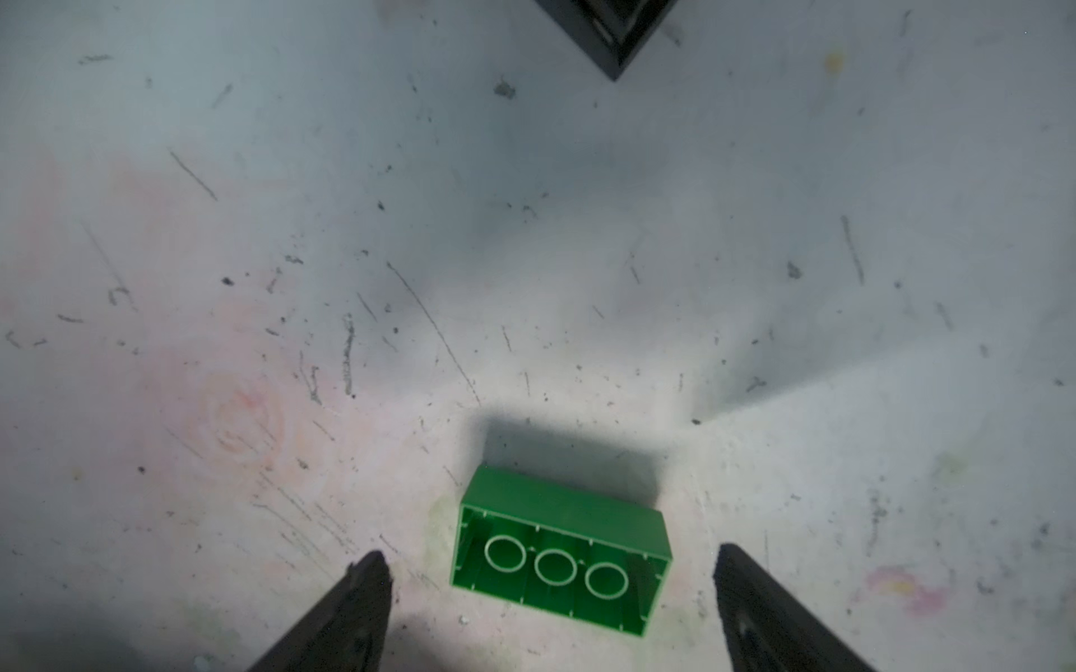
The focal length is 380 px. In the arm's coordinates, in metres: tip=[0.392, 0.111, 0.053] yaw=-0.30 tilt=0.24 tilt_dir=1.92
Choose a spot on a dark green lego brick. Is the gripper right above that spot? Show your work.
Dark green lego brick: pixel (558, 549)
Going straight down, the gripper lands at: (556, 505)
Offset right in the picture ≈ 0.000 m
Offset up in the picture ≈ -0.011 m
Picture right, in the arm's axes = (cos(yaw), sin(yaw)) = (cos(-0.30), sin(-0.30)) = (0.955, -0.296)
Picture up, in the arm's axes = (-sin(yaw), cos(yaw)) = (0.296, 0.955)
Move = offset right × picture right + offset up × picture up = 0.000 × (0.955, -0.296) + (-0.011) × (0.296, 0.955) = (-0.003, -0.011) m
Target = tip + move = (0.392, 0.111) + (-0.003, -0.011) = (0.389, 0.100) m
Distance to move = √((-0.003)² + (-0.011)²) = 0.011 m
Lined up (within 0.02 m)? 0.011 < 0.02, so yes
